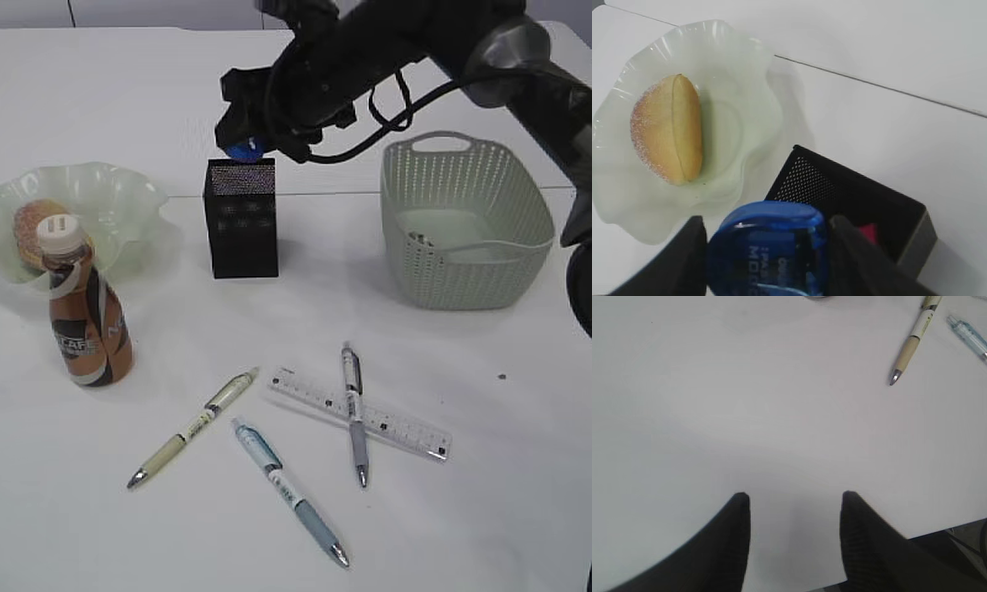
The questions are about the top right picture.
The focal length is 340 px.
width across the bread at pixel (670,128): 6.5 cm
farthest of the blue pencil sharpener at pixel (768,259) and the bread at pixel (670,128): the bread
the bread at pixel (670,128) max extent: 10.6 cm
